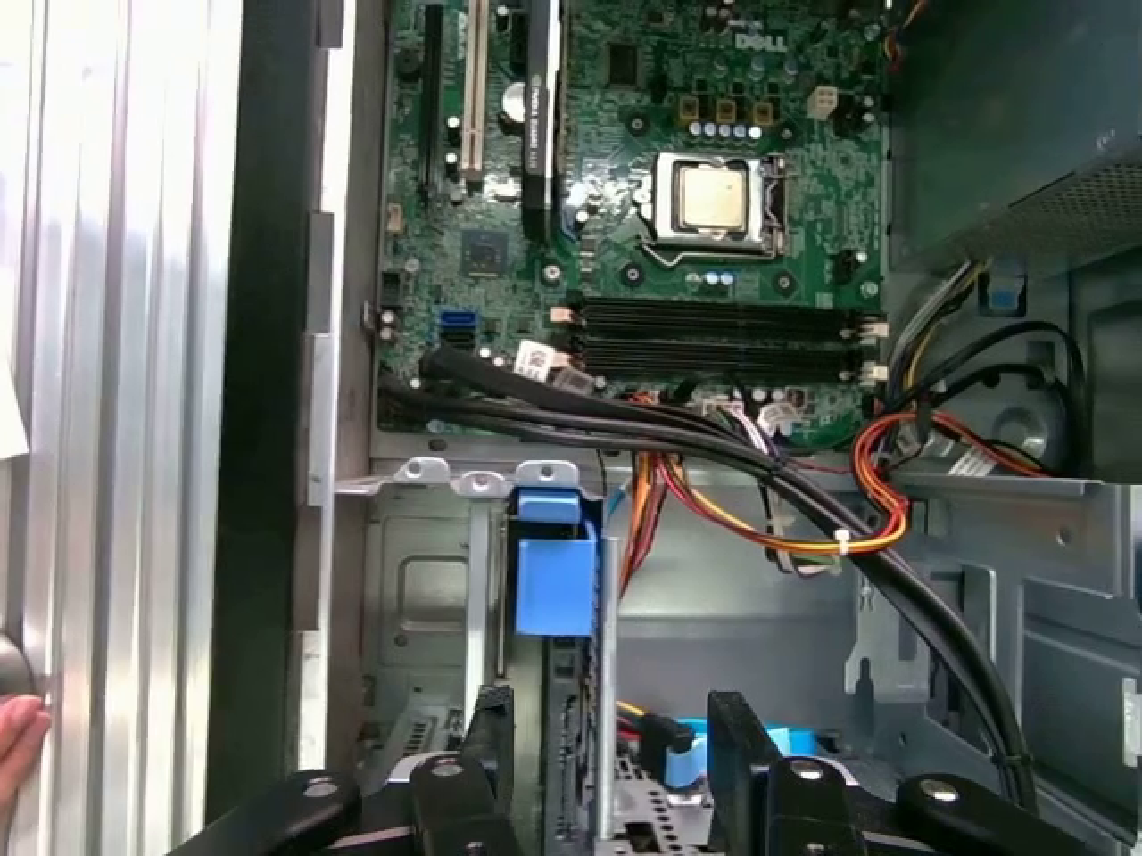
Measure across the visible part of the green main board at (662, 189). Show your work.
Real size ≈ 24.4 cm
Edges: (386, 189), (880, 189)
Apparent size = 880 - 386 = 494 px
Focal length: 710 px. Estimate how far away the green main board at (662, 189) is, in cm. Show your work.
Depth = focal length · real size / apparent size = 710 · 24.4 / 494 = 35.1 cm
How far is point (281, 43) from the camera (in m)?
0.18
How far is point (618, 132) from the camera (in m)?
0.34
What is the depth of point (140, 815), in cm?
33.3
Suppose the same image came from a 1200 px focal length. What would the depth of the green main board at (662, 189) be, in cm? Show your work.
Depth = focal length · real size / apparent size = 1200 · 24.4 / 494 = 59.3 cm
